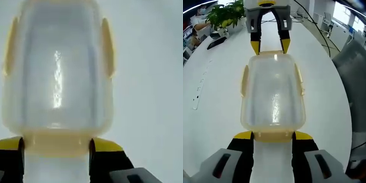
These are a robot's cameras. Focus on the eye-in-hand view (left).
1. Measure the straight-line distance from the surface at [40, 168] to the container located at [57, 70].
About 0.146 meters
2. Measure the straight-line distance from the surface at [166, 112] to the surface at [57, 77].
About 0.213 meters
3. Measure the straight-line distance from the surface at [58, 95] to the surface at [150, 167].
About 0.214 meters
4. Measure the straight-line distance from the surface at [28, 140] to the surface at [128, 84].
About 0.174 meters
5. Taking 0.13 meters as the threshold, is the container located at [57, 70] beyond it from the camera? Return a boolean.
True
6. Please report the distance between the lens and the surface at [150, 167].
About 0.210 meters
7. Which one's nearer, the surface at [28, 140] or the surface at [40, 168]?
The surface at [28, 140]
